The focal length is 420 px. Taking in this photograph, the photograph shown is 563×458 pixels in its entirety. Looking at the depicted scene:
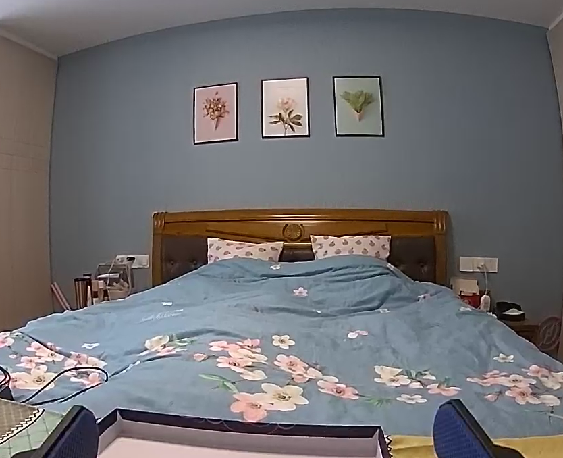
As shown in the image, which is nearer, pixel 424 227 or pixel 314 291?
pixel 314 291

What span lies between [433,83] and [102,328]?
2284 mm

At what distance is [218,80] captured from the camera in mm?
2605

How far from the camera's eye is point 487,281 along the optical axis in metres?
2.313

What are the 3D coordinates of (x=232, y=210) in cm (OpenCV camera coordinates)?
(-29.5, -11.5, 251.6)

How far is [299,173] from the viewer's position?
2509 mm

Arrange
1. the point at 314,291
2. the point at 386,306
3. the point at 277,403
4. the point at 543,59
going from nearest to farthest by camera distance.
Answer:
the point at 277,403
the point at 386,306
the point at 314,291
the point at 543,59

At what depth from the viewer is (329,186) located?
8.131ft

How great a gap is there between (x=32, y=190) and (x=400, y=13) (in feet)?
9.183

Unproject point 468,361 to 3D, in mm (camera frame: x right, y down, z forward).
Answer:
(485, 321, 948)

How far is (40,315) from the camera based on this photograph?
2.614 metres

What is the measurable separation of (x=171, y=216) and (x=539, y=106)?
2513mm

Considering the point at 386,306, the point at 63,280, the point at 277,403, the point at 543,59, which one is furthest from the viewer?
the point at 63,280

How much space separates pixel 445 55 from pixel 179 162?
1.856 metres

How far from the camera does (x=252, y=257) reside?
2.278 m

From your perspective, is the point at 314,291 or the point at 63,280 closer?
the point at 314,291

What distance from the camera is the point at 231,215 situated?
2.499 meters

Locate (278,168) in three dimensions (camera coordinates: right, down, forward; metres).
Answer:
(-0.017, -0.371, 2.530)

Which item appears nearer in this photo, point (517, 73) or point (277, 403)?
point (277, 403)

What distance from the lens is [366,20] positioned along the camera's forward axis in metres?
2.454

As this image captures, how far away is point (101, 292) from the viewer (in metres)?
2.477

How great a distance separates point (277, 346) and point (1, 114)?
98.80 inches

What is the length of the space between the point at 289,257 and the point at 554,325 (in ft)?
5.770
